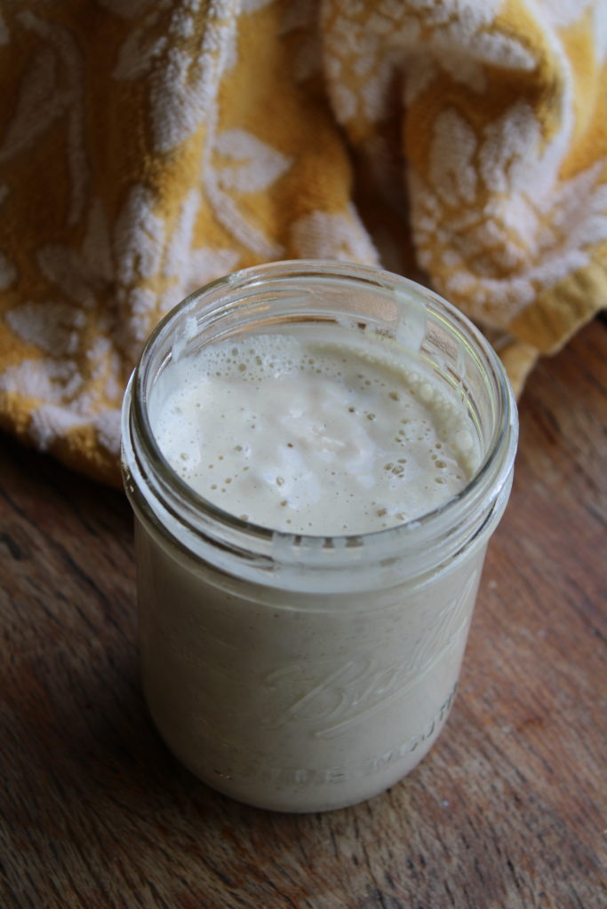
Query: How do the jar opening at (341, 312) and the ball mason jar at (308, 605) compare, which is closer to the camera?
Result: The ball mason jar, by the look of it.
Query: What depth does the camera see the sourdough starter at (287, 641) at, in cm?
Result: It's roughly 37.2 centimeters from the lens.
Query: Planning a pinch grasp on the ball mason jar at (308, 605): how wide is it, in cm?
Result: I'd say 7.7 centimeters.
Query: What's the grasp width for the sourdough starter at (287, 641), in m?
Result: Maybe 0.077 meters.
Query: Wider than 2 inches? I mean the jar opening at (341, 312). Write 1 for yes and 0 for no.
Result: 1
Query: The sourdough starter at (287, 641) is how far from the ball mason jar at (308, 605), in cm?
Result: 1.3 centimeters
